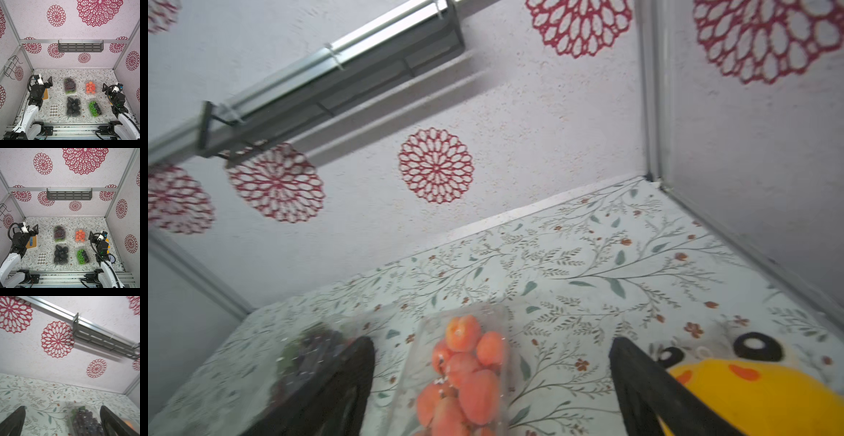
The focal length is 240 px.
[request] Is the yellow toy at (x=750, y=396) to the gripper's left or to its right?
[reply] Right
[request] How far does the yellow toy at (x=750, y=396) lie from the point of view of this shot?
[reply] 161 millimeters
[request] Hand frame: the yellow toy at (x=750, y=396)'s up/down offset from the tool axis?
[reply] Down by 85 millimeters
